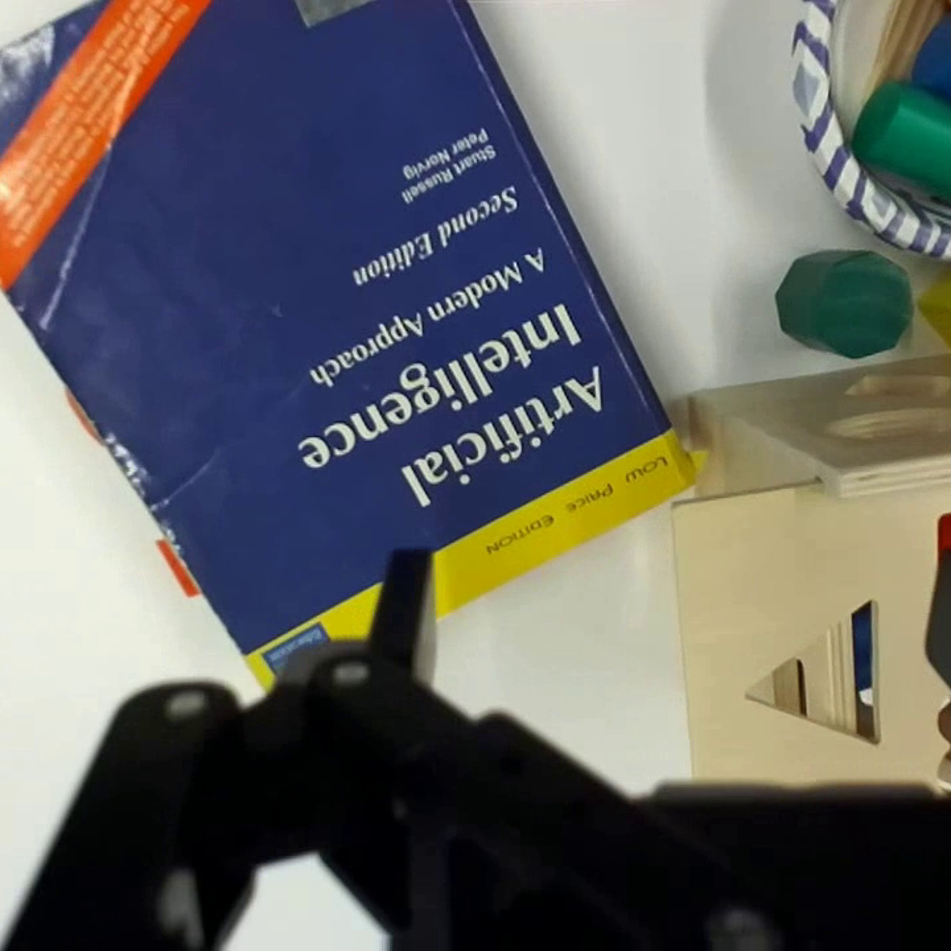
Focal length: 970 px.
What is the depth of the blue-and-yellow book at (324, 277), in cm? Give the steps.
Physical span ≈ 18.3 cm
Edges: (78, 404), (544, 166)
Apparent span = sqrt((544 - 78)^2 + (404 - 166)^2) = 523 px
Depth = focal length * physical span / apparent span = 970 * 18.3 / 523 = 33.9 cm
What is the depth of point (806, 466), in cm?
29.2
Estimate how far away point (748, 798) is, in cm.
10.0
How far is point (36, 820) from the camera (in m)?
0.428
